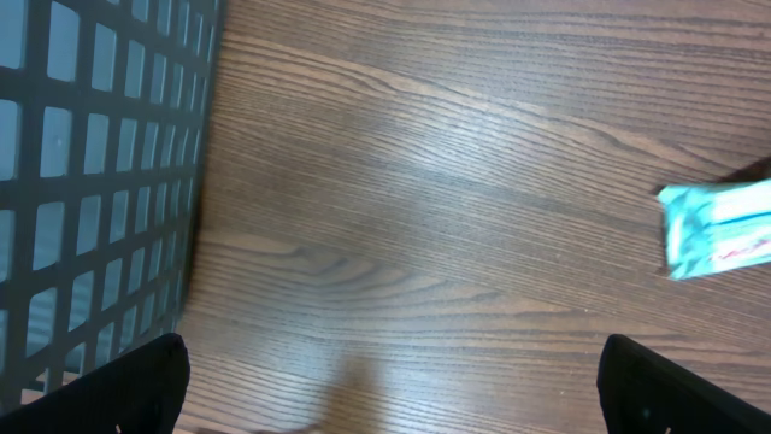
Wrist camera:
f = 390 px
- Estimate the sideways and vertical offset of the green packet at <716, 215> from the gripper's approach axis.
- right 291 mm, down 76 mm
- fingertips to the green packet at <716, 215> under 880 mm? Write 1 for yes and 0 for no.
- 1
